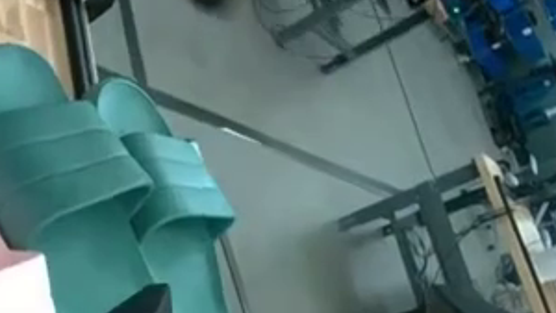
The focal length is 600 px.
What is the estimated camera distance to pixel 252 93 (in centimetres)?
317.1

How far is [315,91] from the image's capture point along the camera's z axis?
3.85 metres

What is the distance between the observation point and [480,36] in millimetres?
4942

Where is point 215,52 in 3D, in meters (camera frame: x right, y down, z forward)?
(-0.308, -0.505, 3.018)

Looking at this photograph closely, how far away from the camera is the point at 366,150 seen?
412.1 cm

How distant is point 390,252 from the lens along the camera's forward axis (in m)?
3.72

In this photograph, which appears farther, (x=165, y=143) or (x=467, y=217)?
(x=467, y=217)

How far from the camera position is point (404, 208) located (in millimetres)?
3337

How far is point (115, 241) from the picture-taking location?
0.40 metres

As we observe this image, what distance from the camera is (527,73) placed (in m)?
4.91

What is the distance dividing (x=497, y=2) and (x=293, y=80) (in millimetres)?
2082

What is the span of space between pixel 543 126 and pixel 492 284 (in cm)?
201.8

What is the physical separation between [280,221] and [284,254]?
7.00 inches

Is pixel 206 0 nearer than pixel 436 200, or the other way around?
pixel 206 0

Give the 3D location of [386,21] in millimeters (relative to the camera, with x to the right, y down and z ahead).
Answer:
(704, -876, 4056)

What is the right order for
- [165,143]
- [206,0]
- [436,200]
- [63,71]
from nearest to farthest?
1. [206,0]
2. [165,143]
3. [63,71]
4. [436,200]

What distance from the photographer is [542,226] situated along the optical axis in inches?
123.05

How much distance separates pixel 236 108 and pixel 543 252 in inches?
64.04

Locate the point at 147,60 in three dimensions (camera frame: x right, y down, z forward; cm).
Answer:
(-54.2, -39.5, 252.2)

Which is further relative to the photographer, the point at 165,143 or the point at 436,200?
the point at 436,200

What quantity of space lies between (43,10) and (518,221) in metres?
2.68

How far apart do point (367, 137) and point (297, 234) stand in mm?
1499

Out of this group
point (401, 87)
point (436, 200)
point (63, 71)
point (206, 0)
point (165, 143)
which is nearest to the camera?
point (206, 0)
